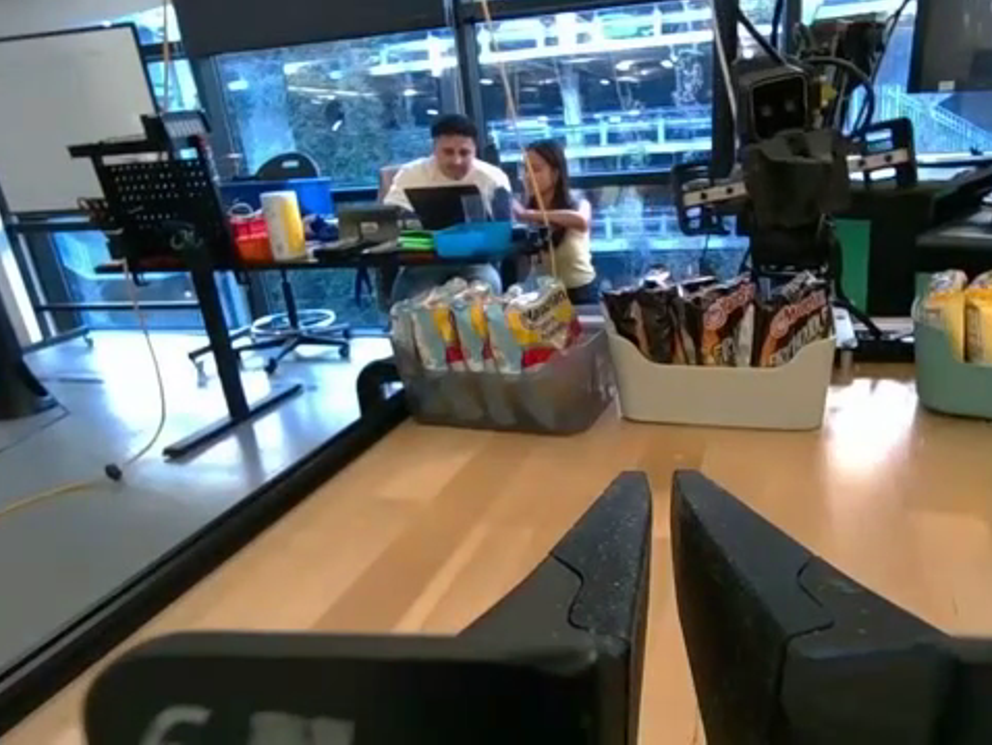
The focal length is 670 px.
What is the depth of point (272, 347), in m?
3.568
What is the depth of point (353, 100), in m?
3.366
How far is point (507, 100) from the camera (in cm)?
320.8
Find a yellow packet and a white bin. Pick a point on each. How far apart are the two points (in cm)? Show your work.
Yellow packet: at (990, 337), depth ≈ 56.0 cm
White bin: at (696, 395), depth ≈ 58.8 cm
Offset across the image ≈ 24.9 cm
Depth offset = 58.8 - 56.0 = 2.8 cm
Distance = sqrt(offset across the image^2 + depth offset^2) = sqrt(24.9^2 + 2.8^2) = 25.1 cm
